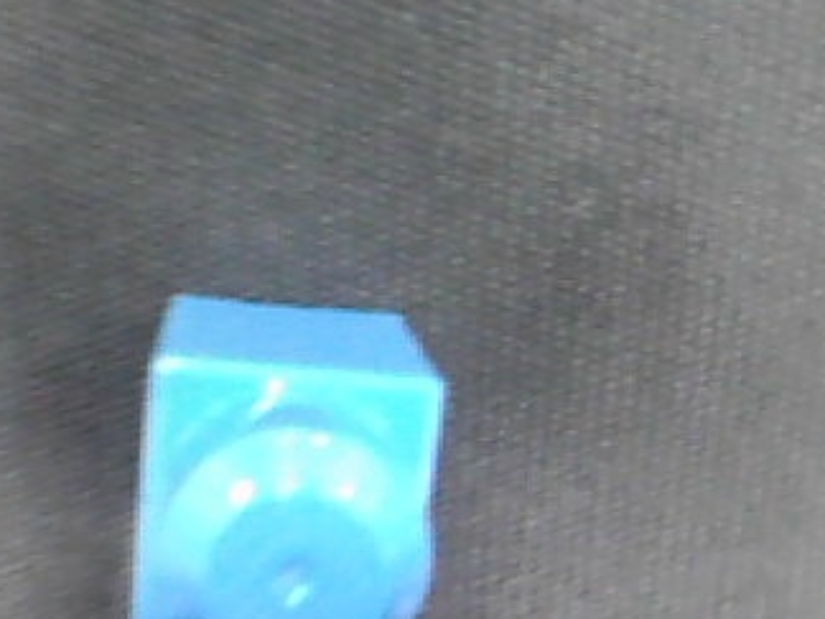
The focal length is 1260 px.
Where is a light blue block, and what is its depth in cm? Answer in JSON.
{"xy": [283, 541], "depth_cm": 12.3}
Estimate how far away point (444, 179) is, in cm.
16.8
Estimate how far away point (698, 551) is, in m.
0.183
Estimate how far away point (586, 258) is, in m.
0.171
